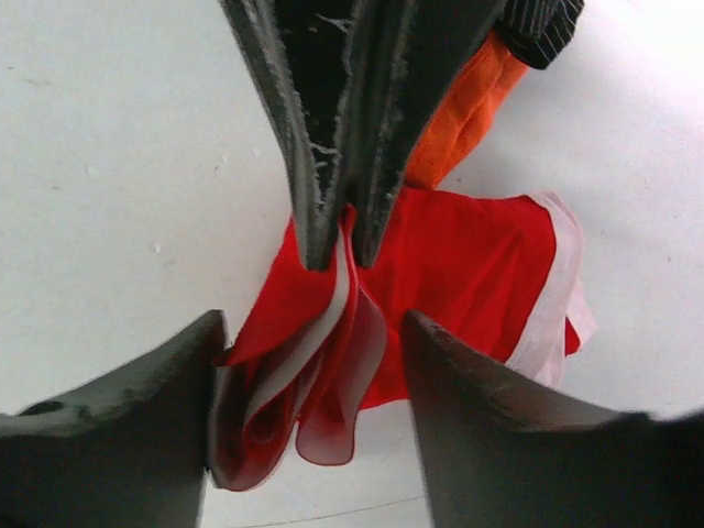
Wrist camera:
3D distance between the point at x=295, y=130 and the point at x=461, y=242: 12.9 centimeters
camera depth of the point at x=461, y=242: 20.0 centimeters
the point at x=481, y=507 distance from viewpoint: 7.9 centimeters
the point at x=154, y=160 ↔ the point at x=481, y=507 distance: 14.6 centimeters
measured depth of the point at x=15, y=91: 14.0 centimeters
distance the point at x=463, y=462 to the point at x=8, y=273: 14.0 centimeters
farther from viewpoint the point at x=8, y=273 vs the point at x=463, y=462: the point at x=8, y=273
